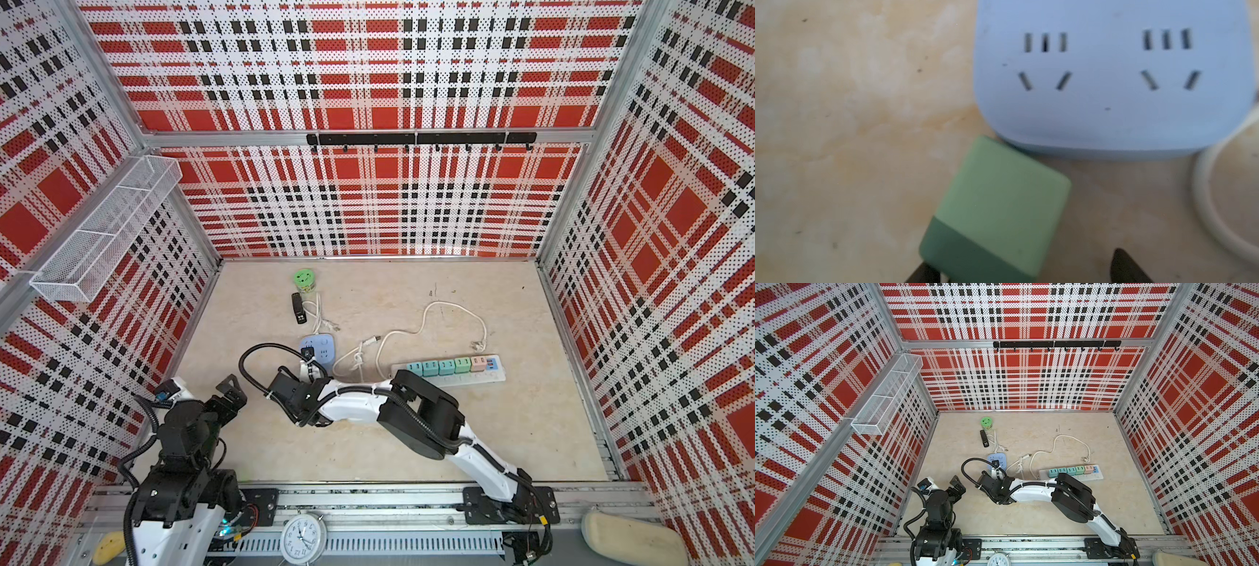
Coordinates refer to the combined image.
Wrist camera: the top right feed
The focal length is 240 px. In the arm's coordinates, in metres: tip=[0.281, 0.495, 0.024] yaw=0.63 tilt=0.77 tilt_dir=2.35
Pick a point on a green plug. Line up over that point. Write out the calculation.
Green plug: pixel (998, 222)
Spot straight below the gripper: (1020, 268)
Offset right in the image ≈ -0.005 m
Offset up in the image ≈ 0.016 m
Image right, in the arm's axes = (cos(yaw), sin(yaw)) = (cos(0.63), sin(0.63)) = (0.808, 0.589)
Image up, in the arm's axes = (-sin(yaw), cos(yaw)) = (-0.589, 0.808)
Move = offset right × image right + offset up × image up = -0.005 × (0.808, 0.589) + 0.016 × (-0.589, 0.808) = (-0.013, 0.010) m
Target = tip + move = (0.281, 0.495) + (-0.013, 0.010) = (0.268, 0.505) m
Length of the move = √((-0.013)² + 0.010²) = 0.016 m
Lined up already (within 0.02 m)? 0.016 < 0.02, so yes
